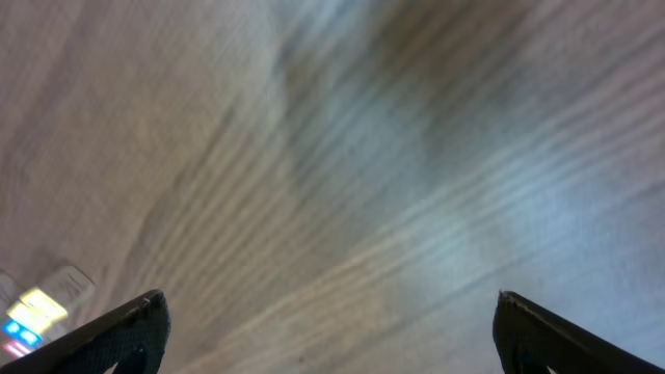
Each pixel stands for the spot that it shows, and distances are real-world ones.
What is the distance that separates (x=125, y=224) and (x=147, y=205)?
0.03m

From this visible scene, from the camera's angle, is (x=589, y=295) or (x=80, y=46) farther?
(x=589, y=295)

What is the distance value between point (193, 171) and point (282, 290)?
0.11m

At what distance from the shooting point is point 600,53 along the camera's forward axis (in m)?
0.15

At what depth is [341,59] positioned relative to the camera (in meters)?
0.17

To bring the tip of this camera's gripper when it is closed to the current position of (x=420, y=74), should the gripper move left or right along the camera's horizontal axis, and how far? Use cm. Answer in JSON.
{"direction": "right", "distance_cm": 4.5}

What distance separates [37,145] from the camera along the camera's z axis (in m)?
0.23

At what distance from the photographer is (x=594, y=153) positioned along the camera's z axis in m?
0.17

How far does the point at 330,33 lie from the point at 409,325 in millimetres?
213

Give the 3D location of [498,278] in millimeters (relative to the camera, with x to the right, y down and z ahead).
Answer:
(112, 62, 222)

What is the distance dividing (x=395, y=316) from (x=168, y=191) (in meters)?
0.19

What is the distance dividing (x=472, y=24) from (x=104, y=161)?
0.24 m

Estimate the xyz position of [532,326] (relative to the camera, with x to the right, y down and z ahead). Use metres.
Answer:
(0.047, 0.033, 0.077)

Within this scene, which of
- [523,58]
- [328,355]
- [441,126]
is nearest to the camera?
[523,58]

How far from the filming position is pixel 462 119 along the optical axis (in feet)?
0.57

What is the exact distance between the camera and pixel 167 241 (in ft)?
0.84

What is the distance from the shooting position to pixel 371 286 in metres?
0.24

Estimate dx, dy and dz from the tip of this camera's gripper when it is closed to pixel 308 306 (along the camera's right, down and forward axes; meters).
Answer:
(-0.017, 0.061, 0.171)

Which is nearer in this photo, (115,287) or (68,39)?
(68,39)

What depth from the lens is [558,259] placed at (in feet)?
0.68

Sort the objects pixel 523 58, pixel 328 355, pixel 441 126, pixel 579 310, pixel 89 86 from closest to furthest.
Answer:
1. pixel 523 58
2. pixel 441 126
3. pixel 89 86
4. pixel 579 310
5. pixel 328 355

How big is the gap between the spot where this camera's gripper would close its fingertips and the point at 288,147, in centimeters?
12.2

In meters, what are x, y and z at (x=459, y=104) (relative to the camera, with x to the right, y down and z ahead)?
(0.066, -0.041, 0.171)

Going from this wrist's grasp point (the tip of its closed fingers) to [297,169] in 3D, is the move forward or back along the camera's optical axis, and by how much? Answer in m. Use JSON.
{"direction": "forward", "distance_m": 0.111}

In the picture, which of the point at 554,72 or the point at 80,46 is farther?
the point at 80,46

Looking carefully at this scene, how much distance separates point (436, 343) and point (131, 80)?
0.28 meters

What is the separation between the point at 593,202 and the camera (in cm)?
18.5
